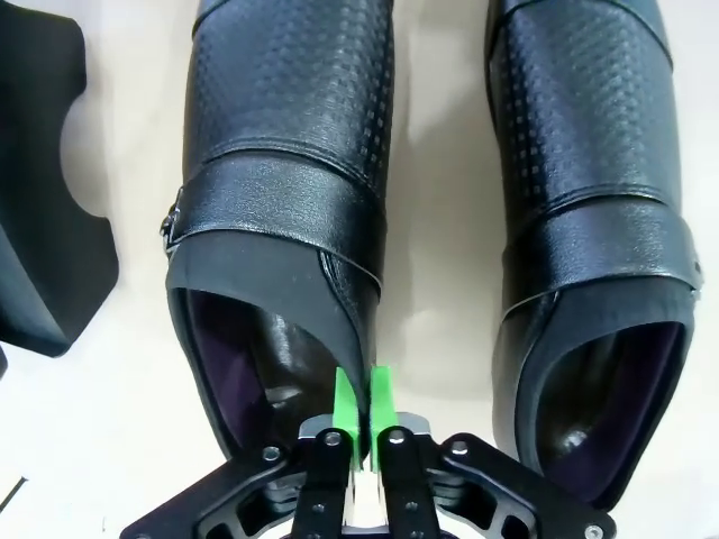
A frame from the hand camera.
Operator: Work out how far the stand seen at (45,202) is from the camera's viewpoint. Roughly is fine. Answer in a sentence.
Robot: The stand seen at (45,202) lies at roughly 16 cm from the camera.
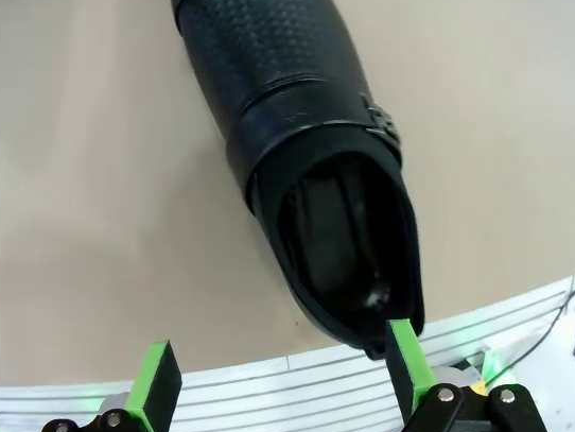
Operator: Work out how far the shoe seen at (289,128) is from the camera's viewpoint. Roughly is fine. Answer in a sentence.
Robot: The shoe seen at (289,128) lies at roughly 14 cm from the camera.
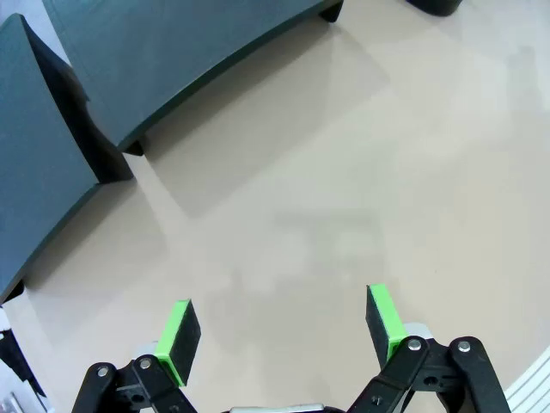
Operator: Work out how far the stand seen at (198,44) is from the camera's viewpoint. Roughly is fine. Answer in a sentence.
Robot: The stand seen at (198,44) lies at roughly 20 cm from the camera.
